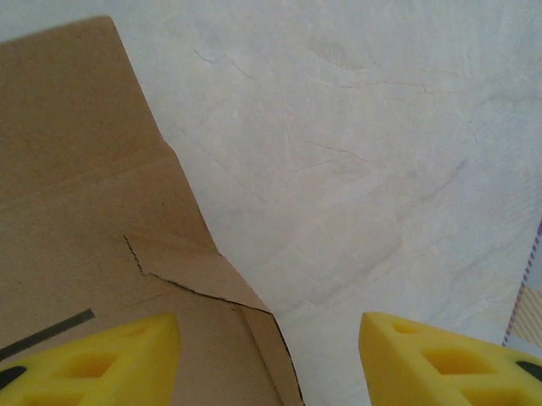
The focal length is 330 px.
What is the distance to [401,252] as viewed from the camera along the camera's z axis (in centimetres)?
26.5

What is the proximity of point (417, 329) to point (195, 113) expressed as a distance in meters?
0.12

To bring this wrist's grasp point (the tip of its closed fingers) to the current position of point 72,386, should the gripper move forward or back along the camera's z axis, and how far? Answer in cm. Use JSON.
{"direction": "back", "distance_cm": 3.5}

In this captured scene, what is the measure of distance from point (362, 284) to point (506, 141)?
0.700 feet

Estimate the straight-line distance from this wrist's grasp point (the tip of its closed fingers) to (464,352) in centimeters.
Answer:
4.7

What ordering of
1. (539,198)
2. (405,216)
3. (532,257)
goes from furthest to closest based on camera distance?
(532,257) > (539,198) > (405,216)

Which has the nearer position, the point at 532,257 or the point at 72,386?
the point at 72,386

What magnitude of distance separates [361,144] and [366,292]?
115mm

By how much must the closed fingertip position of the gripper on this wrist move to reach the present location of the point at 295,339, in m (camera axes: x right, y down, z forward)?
(0.019, 0.055, 0.128)

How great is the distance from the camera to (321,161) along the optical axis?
0.19 meters

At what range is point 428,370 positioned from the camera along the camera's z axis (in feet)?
0.20

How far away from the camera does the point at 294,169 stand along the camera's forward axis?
0.18 m

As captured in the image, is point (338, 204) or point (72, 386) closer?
point (72, 386)

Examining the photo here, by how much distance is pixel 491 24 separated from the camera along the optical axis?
0.25m

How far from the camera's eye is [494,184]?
0.33 metres

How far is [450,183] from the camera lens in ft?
0.92

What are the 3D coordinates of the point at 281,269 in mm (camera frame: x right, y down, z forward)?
(9, 38, 196)

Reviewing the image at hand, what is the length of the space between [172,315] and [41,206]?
0.192ft

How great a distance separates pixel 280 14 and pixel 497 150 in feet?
0.88

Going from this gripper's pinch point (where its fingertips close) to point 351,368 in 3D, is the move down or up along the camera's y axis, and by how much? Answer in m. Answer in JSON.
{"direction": "down", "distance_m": 0.099}

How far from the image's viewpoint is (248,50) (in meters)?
0.15

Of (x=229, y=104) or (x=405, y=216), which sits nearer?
(x=229, y=104)

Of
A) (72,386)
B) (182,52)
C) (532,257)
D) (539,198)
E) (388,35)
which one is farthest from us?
(532,257)

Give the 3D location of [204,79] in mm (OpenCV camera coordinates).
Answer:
(-26, -53, 141)

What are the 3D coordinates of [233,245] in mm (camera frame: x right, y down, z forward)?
(-17, 22, 172)

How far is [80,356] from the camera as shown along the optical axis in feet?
0.23

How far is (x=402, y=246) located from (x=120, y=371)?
24.3cm
